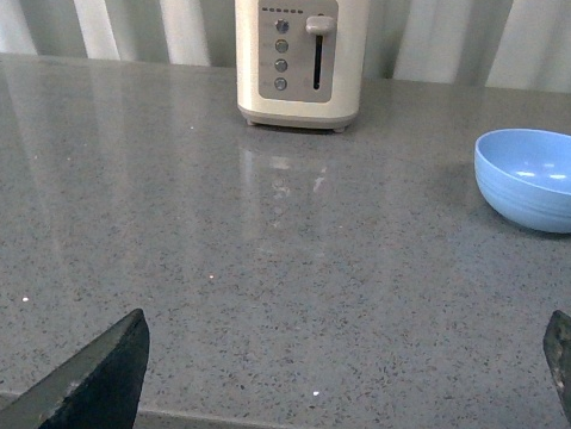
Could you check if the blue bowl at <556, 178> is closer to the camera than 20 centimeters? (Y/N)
N.
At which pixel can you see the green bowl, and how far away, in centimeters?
Not in this picture.
